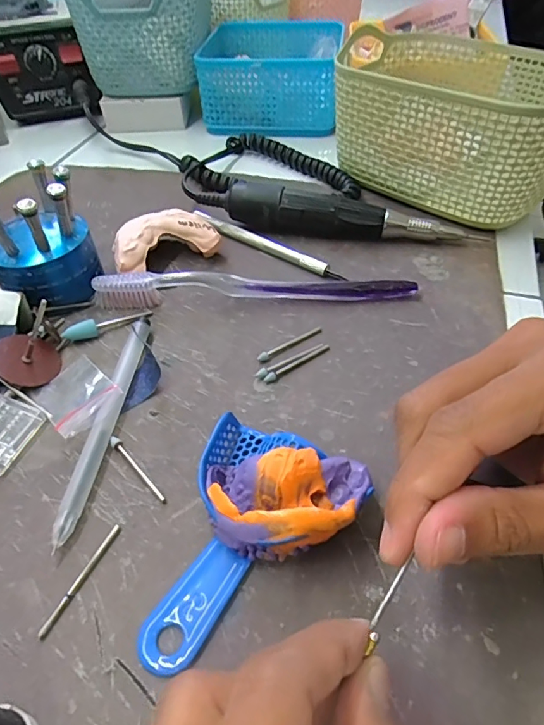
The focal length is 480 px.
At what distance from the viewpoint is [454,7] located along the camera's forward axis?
433 millimetres

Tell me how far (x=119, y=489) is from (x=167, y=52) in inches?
15.30

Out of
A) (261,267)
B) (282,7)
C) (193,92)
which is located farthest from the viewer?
(282,7)

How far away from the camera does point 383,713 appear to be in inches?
4.82

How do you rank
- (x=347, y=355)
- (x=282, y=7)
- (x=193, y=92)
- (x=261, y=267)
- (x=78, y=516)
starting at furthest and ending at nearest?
(x=282, y=7), (x=193, y=92), (x=261, y=267), (x=347, y=355), (x=78, y=516)

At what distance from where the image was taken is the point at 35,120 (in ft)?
1.61

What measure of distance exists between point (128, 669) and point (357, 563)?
0.09 m

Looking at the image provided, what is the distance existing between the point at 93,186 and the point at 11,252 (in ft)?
0.51

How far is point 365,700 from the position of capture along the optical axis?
0.12 meters

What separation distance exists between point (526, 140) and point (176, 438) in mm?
257

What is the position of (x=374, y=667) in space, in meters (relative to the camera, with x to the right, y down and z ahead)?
(0.028, 0.083, 0.131)

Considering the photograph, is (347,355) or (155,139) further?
(155,139)

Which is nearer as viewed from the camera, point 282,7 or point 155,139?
point 155,139

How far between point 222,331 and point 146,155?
0.810ft

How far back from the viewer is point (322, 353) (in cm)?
25.6

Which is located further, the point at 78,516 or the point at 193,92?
the point at 193,92

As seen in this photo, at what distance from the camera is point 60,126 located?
0.49 m

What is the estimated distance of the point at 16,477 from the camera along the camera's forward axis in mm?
212

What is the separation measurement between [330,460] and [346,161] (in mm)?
259

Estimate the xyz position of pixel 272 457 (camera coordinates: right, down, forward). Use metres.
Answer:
(0.000, 0.037, 0.186)

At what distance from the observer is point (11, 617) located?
0.567ft

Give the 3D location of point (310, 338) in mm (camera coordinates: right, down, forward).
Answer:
(21, -13, 265)

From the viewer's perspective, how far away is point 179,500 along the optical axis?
0.20 metres
